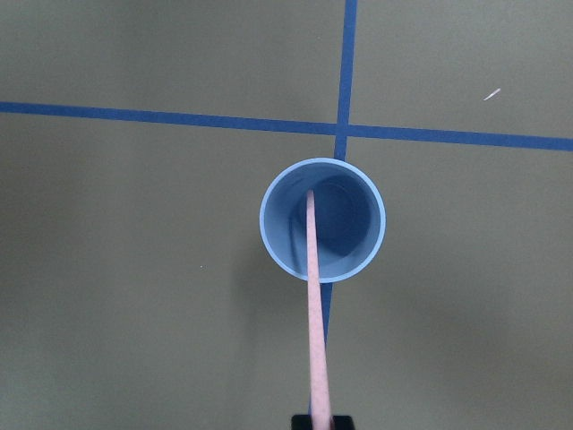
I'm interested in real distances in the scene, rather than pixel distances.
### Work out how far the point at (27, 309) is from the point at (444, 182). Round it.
They're about 16 in apart.

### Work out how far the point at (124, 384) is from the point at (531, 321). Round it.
They're about 15 in apart.

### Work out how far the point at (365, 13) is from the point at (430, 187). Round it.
They're about 6 in apart.

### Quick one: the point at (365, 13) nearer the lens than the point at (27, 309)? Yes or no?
Yes.

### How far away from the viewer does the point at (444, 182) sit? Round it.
Somewhere near 14 in.

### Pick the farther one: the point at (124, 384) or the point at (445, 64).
The point at (124, 384) is more distant.

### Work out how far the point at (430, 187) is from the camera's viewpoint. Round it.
It's about 14 in away.

